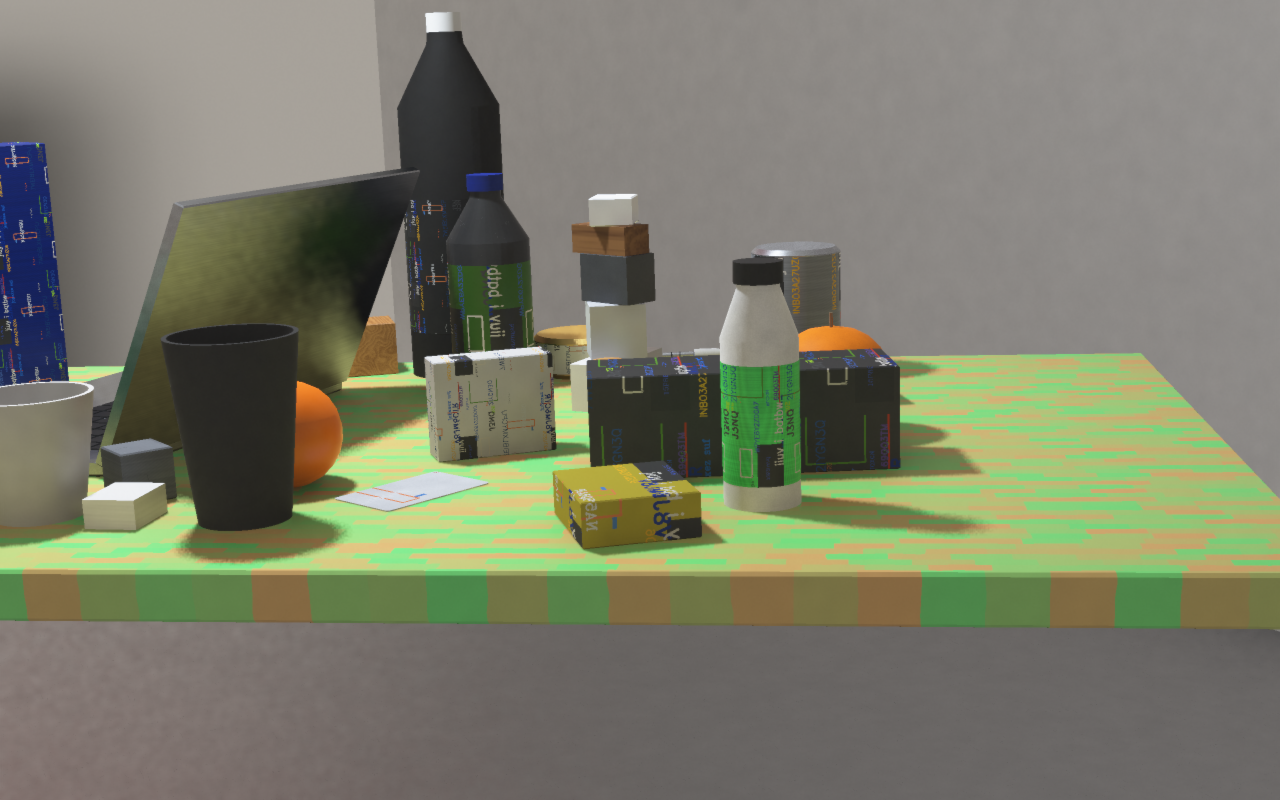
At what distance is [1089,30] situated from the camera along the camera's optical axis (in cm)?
351.2

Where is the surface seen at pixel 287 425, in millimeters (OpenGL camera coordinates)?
(-211, -15, -1019)

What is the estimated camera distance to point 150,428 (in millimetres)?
1188

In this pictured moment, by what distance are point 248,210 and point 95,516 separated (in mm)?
251

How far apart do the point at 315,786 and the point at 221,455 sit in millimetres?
1901

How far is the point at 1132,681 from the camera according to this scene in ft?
10.21

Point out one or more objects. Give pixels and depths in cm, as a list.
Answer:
- box (689, 419): 109.5 cm

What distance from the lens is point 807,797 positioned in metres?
2.68

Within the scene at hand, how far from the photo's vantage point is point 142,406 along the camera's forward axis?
116.4cm

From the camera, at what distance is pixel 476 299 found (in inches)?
54.73

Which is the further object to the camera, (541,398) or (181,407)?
(541,398)

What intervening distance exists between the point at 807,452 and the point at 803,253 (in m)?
0.32

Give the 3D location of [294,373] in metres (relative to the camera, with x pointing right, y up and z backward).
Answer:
(-0.207, 0.016, -1.020)

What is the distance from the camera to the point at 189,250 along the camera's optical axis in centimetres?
112.3

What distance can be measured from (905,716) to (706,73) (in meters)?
2.16

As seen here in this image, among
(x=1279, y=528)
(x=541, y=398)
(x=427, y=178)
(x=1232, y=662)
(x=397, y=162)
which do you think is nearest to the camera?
(x=1279, y=528)

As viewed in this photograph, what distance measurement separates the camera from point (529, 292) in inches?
55.64

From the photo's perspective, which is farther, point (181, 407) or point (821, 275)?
point (821, 275)
